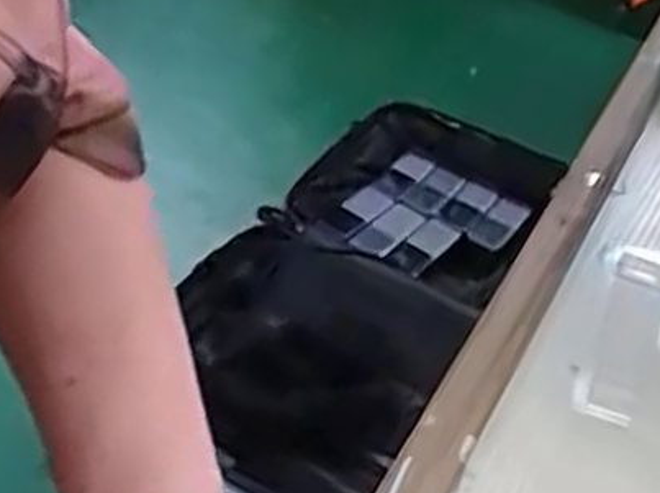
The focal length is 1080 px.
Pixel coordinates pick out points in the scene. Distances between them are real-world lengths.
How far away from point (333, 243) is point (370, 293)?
0.311 feet

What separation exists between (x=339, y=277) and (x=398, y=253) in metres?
0.154

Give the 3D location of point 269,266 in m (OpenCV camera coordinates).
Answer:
(-0.077, 0.025, 1.402)

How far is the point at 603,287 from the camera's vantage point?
590mm

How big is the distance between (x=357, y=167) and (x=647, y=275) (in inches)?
38.51

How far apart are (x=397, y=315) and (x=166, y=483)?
3.273ft

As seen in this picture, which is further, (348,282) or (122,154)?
(348,282)

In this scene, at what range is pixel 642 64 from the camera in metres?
0.777

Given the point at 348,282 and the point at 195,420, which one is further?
the point at 348,282

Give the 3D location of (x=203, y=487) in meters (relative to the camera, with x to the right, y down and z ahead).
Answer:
(-0.040, 0.076, 0.346)

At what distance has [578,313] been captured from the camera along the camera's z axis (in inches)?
22.60

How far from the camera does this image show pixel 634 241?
0.615m

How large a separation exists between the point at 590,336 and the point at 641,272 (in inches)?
2.48

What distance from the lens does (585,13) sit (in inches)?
78.41

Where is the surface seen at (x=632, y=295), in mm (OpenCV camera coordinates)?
(168, 27, 591)

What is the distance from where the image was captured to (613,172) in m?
0.666

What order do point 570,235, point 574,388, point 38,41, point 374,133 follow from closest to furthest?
point 38,41
point 574,388
point 570,235
point 374,133

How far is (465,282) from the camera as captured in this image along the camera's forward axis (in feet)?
4.749

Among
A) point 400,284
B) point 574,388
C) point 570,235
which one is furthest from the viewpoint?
point 400,284

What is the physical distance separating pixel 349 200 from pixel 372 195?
36mm

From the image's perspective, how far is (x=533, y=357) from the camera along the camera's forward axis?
21.44 inches

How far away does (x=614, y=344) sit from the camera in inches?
22.22

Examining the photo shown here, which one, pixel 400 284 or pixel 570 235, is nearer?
pixel 570 235
